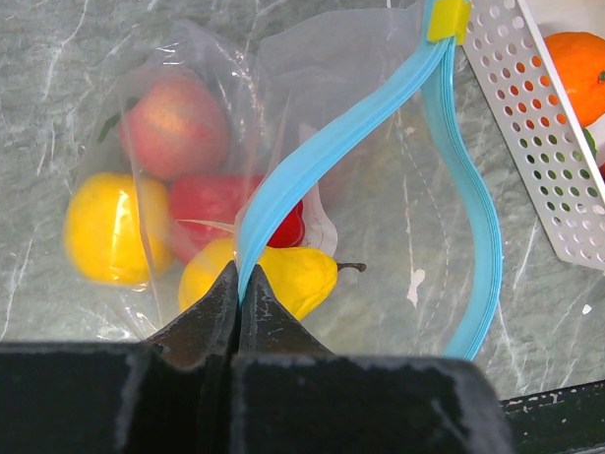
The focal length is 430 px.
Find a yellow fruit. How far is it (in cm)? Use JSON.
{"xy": [101, 231], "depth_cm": 25.8}
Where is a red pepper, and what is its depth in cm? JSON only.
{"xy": [209, 197], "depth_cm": 27.6}
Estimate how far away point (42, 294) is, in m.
0.324
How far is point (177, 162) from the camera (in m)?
0.280
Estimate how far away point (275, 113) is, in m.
0.335
